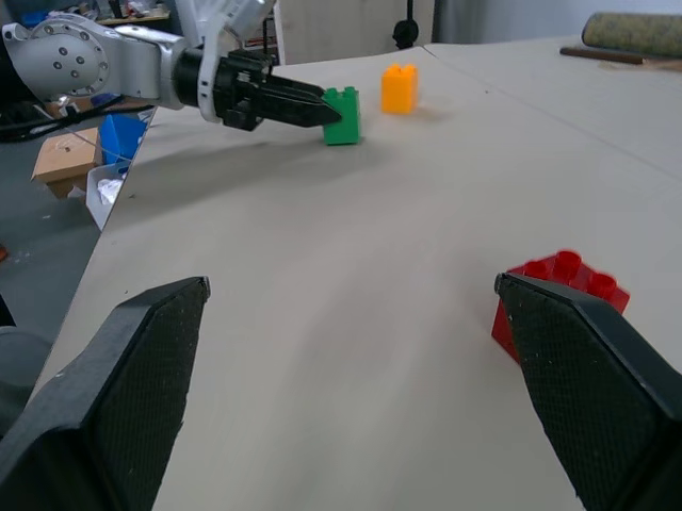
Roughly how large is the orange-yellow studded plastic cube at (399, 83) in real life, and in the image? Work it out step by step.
Actual size ≈ 4.7 cm
Edges: (399, 66), (399, 113)
Size in the image = 113 - 66 = 47 px
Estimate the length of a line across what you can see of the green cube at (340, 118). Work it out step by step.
Actual size ≈ 4.2 cm
Edges: (340, 93), (342, 144)
Size in the image = √((342 - 340)² + (144 - 93)²) = 51 px
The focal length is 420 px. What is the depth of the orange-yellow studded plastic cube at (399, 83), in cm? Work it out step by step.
Depth = focal length × actual size / size in the image = 420 × 4.7 / 47 = 42.0 cm
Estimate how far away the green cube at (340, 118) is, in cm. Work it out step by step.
Depth = focal length × actual size / size in the image = 420 × 4.2 / 51 = 34.6 cm
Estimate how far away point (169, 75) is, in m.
0.340
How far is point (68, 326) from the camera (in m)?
0.213
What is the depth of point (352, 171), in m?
0.332
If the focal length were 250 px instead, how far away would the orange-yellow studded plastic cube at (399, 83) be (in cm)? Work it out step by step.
Depth = focal length × actual size / size in the image = 250 × 4.7 / 47 = 25.0 cm
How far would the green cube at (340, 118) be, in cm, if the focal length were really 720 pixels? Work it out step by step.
Depth = focal length × actual size / size in the image = 720 × 4.2 / 51 = 59.3 cm
